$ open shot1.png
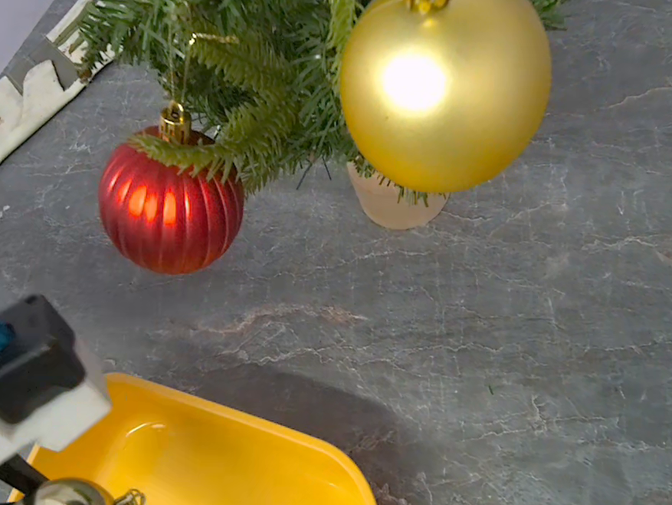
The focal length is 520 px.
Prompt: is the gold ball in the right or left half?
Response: right

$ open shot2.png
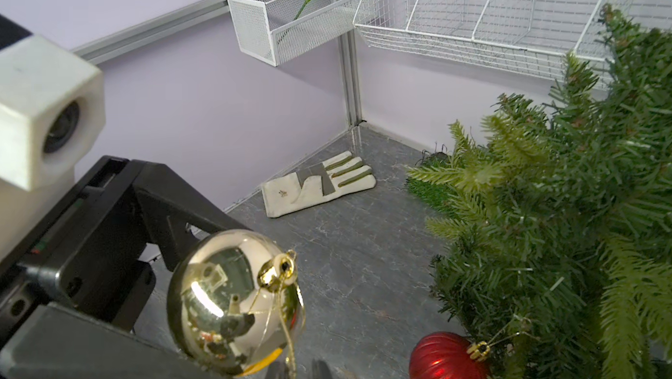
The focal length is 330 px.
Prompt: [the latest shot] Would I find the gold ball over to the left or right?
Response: left

